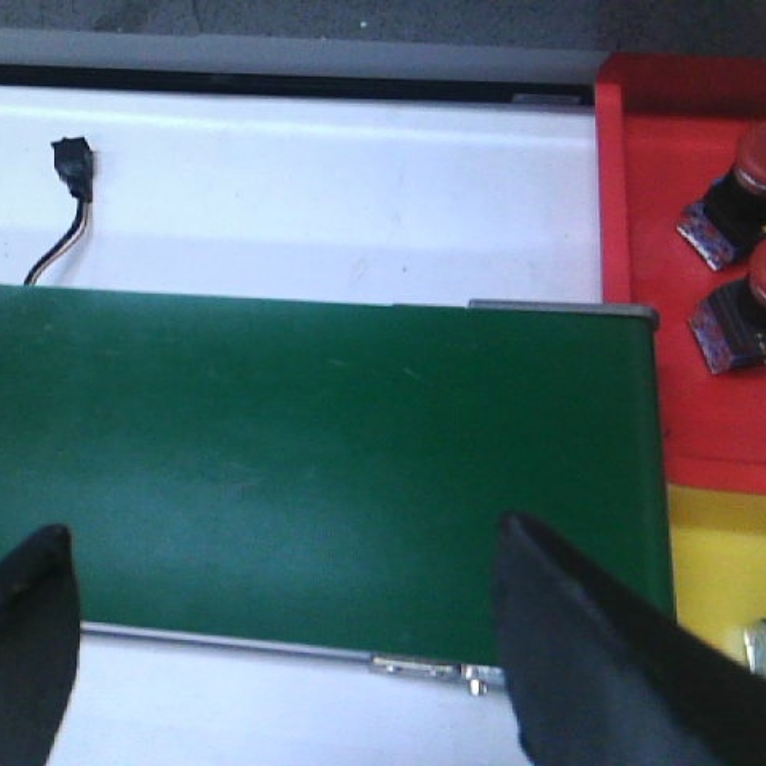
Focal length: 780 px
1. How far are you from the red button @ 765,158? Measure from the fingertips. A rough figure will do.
approx. 34 centimeters
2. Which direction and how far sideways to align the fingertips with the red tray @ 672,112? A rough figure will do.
22 centimeters to the right
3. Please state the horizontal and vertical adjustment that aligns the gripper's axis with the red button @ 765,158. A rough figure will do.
21 centimeters to the right, 3 centimeters up
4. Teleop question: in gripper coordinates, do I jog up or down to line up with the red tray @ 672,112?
up
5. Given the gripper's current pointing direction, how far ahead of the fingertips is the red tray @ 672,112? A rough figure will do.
approx. 37 centimeters
